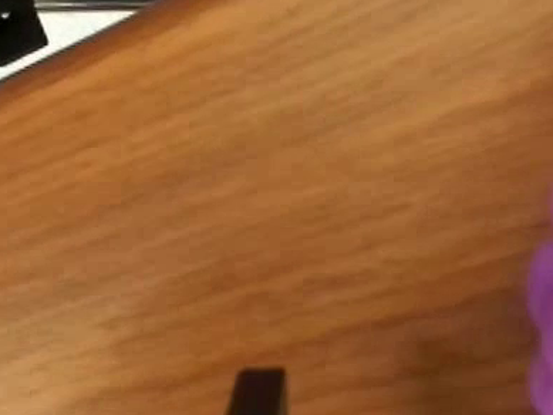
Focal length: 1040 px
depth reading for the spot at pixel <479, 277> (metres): 0.17
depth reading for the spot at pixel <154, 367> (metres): 0.21
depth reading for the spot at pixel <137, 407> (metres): 0.21
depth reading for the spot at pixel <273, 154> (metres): 0.19
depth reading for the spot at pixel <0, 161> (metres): 0.22
